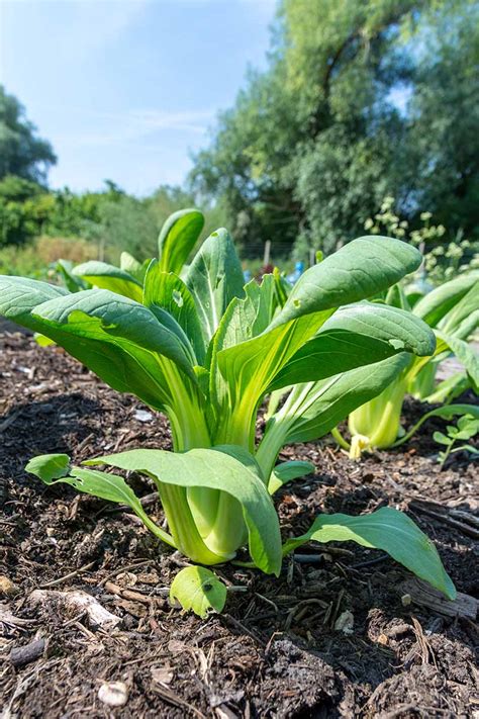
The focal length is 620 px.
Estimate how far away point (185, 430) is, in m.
0.48
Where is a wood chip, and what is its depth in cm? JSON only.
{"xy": [75, 606], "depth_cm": 44.6}
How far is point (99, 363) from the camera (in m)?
0.48
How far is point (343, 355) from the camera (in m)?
0.45
